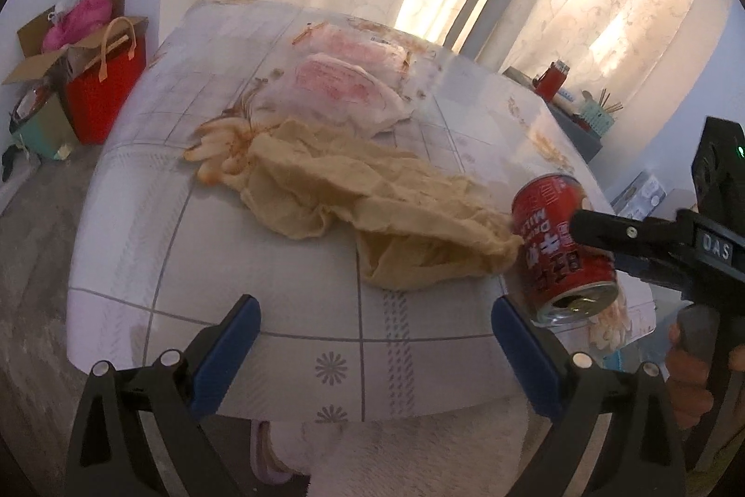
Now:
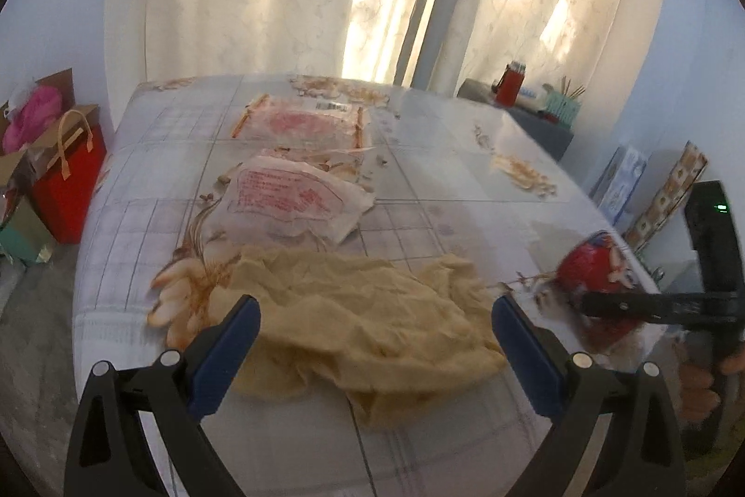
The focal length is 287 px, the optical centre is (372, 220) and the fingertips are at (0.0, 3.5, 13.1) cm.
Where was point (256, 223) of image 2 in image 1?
[306, 102]
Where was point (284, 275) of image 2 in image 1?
[323, 143]
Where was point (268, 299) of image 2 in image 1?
[306, 152]
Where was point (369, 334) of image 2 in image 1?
[393, 188]
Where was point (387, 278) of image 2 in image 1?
[413, 163]
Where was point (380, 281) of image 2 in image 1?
[407, 163]
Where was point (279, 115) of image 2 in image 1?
[336, 39]
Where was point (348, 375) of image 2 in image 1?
[368, 217]
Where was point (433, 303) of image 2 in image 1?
[452, 188]
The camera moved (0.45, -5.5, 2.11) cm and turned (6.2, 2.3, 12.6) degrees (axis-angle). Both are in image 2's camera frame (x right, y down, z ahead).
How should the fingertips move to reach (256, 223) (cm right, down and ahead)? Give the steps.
In image 1: (306, 102)
Lens distortion: too large to triangulate
Depth by eye ~ 18.0 cm
Right of the camera ~ -7.7 cm
Down from the camera ~ 0.2 cm
From the fingertips = (right, down, depth) - fingertips = (-7.7, 0.2, 18.0) - (0.0, 3.5, 13.1) = (-7.7, -3.3, 4.9) cm
Between the fingers? no
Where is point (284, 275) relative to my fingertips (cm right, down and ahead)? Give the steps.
In image 1: (323, 143)
Lens distortion: small
Corrected for the turn = (323, 143) rotated by (-6.2, -2.3, -12.6) degrees = (300, 188)
Disparity in y = 188 - 275 = -87 px
Pixels from centre = 188 - 220 = -32 px
Depth = (focal length * move down - pixels from centre * move ahead) / disparity = (287 * (-5.5) - (-32) * 2.11) / (-87) = (-1578.5 - (-67.52)) / (-87) = -1510.98 / (-87) = 17.4 cm
Right of the camera ~ -5.6 cm
Down from the camera ~ 3.4 cm
From the fingertips = (right, down, depth) - fingertips = (-5.6, 3.4, 17.4) - (0.0, 3.5, 13.1) = (-5.6, -0.1, 4.3) cm
Between the fingers? no
